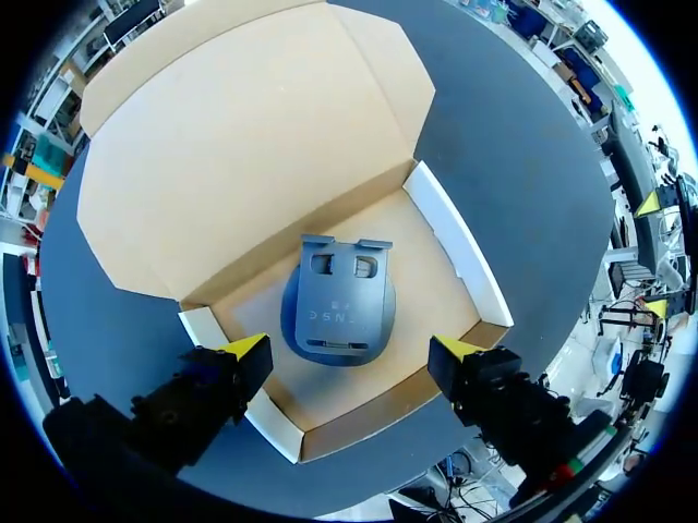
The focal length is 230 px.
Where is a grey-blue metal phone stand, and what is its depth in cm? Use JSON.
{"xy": [339, 305], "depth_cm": 14.3}
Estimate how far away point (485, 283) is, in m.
0.14
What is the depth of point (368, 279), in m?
0.15
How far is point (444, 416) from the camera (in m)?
0.16
